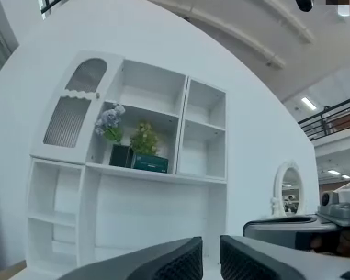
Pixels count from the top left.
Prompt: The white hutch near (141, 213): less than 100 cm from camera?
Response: Yes.

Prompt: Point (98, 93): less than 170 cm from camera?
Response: Yes.

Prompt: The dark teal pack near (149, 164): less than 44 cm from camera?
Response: No.

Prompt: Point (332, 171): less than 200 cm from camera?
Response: No.

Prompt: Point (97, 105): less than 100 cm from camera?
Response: Yes.

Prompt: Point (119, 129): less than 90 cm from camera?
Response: Yes.

